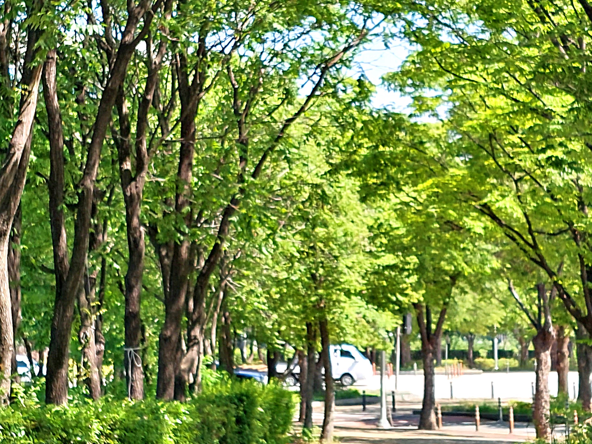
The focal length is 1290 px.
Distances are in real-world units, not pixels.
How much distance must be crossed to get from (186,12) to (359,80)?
4.96 meters

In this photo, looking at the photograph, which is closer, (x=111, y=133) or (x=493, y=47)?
(x=493, y=47)

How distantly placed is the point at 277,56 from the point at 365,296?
1392 centimetres

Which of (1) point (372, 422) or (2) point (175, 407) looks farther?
(1) point (372, 422)

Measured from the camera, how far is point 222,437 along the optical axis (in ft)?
73.3

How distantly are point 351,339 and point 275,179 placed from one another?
14.3m

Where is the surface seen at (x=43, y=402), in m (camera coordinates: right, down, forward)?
(-3.19, 2.27, 16.22)

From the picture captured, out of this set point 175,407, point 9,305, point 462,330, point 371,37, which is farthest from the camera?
point 462,330

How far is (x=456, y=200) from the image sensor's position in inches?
882

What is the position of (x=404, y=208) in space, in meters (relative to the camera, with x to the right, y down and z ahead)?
(2.18, -0.28, 26.33)

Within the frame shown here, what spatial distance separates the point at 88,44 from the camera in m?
18.7

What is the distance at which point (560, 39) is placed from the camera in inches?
579

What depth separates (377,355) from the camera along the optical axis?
79.1 meters

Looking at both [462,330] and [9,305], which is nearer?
[9,305]

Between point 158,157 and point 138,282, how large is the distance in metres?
2.26

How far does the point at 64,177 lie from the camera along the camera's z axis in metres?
17.4

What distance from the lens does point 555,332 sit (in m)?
44.7

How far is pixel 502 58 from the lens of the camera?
1548cm

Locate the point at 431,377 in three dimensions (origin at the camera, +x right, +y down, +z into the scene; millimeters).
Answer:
(4292, 4944, 41659)

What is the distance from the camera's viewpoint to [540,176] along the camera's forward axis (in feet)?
68.2

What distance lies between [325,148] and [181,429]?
338 inches

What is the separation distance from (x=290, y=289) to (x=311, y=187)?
7.18 m

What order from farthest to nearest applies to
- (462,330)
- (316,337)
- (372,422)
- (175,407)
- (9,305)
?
1. (462,330)
2. (372,422)
3. (316,337)
4. (175,407)
5. (9,305)
